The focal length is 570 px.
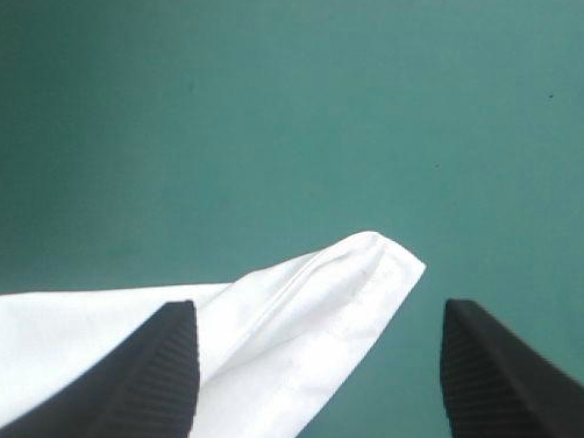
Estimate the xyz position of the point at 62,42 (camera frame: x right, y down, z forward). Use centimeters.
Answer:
(-13.1, -10.1, 33.0)

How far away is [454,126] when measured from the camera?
348mm

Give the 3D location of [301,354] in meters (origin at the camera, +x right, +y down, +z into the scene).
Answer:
(0.005, 0.069, 0.297)

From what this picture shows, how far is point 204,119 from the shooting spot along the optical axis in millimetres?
328

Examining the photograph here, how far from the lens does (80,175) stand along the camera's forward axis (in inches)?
12.16

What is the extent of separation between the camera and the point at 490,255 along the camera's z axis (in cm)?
32.6

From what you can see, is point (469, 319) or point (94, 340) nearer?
point (469, 319)

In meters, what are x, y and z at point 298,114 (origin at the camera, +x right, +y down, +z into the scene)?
(0.004, -0.062, 0.337)

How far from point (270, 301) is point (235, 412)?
0.181 ft

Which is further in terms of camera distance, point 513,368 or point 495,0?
point 495,0

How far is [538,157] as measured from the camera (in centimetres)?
34.9

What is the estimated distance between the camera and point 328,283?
295 millimetres

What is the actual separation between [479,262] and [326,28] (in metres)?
0.171

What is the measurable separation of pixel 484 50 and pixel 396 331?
0.193 metres

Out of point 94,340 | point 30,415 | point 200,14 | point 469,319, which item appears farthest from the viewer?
point 200,14

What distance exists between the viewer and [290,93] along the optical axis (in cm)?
34.0

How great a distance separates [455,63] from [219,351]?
0.752 ft

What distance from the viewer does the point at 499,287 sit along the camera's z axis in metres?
0.321

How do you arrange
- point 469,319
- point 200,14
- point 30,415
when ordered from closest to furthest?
point 30,415
point 469,319
point 200,14

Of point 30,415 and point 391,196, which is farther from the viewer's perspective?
point 391,196

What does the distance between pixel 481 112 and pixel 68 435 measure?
12.92 inches

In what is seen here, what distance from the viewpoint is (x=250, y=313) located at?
287mm

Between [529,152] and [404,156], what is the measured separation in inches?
3.18
